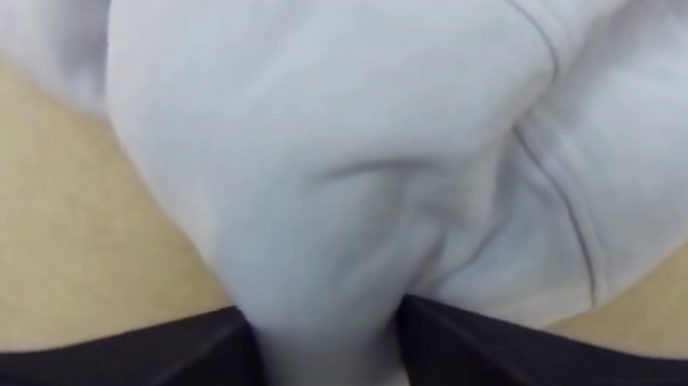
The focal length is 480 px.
How far from the camera would you say point (193,54) is in meters? Number only.
0.097
How far from the camera would you say point (595,207) is in meters? Number only.
0.108
How far from the camera would you say point (9,6) is in meters? Number only.
0.089
How far from the camera would you say point (501,170) is in meters? Number only.
0.107
How far from the camera would you say point (633,6) is in meters? Number only.
0.101
How far from the camera would you say point (416,283) is in meters? Number only.
0.108
Is point (78,338) less than 0.3 m away from where the picture was taken?
Yep
What distance separates point (501,170) from point (9,6) in meters? Number only.
0.126
